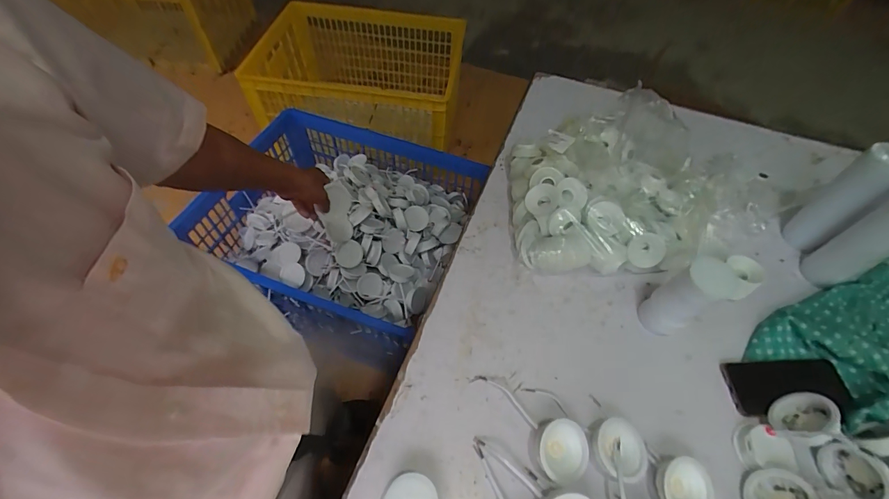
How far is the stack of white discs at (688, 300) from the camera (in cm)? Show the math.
Endpoints: (643, 326), (729, 265)
True size: about 15.4 cm
Size in pixels = sqrt((729 - 643)^2 + (326 - 265)^2) = 105 px
Focal length: about 390 px
Depth = focal length * true size / size in pixels = 390 * 15.4 / 105 = 57.2 cm
